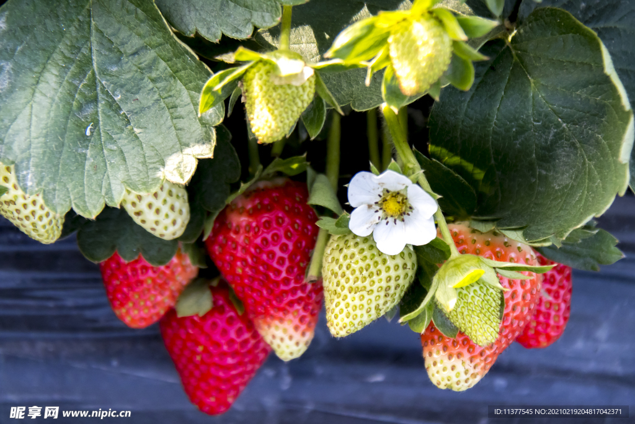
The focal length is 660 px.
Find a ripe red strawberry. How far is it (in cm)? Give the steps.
Location: (270, 261)
Edges: (255, 184), (289, 359)
Size in pixels = sqrt((289 - 255)^2 + (359 - 184)^2) = 178 px
Physical size ≈ 5.6 cm
Depth = focal length * physical size / size in pixels = 660 * 5.6 / 178 = 20.8 cm
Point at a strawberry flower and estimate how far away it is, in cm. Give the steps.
Location: (391, 211)
Edges: (348, 185), (435, 236)
Size in pixels = sqrt((435 - 348)^2 + (236 - 185)^2) = 101 px
Physical size ≈ 2.6 cm
Depth = focal length * physical size / size in pixels = 660 * 2.6 / 101 = 17.0 cm
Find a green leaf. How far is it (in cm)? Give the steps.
Location: (122, 239)
Edges: (79, 231), (175, 250)
Size in pixels = sqrt((175 - 79)^2 + (250 - 231)^2) = 98 px
Physical size ≈ 3.2 cm
Depth = focal length * physical size / size in pixels = 660 * 3.2 / 98 = 21.6 cm
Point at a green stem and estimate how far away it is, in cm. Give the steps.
Location: (334, 181)
Edges: (314, 282), (339, 115)
Size in pixels = sqrt((339 - 314)^2 + (282 - 115)^2) = 169 px
Physical size ≈ 5.2 cm
Depth = focal length * physical size / size in pixels = 660 * 5.2 / 169 = 20.3 cm
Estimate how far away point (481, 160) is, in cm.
18.7
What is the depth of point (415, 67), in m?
0.138
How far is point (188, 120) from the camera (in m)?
0.169
